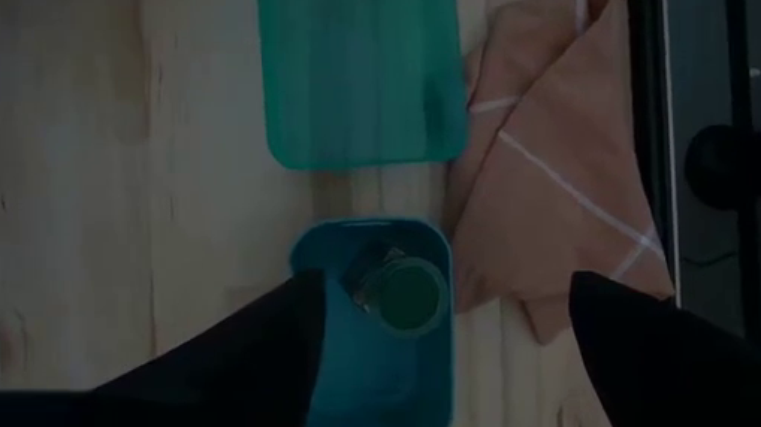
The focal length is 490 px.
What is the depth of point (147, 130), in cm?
33.4
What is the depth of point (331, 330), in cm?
35.7
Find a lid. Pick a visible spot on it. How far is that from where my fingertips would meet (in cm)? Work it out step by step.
Where the fingertips would meet: at (457, 288), depth ≈ 10.9 cm
Lid: at (364, 85), depth ≈ 36.7 cm
Forward = object depth - fingertip depth = 36.7 - 10.9 = 25.8 cm
Right of the fingertips ≈ -4.5 cm
Down from the fingertips ≈ -10.8 cm
Distance = √(forward² + right² + down²) = √(25.8² + (-4.5)² + (-10.8)²) = 28.3 cm
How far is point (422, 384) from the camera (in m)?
0.358
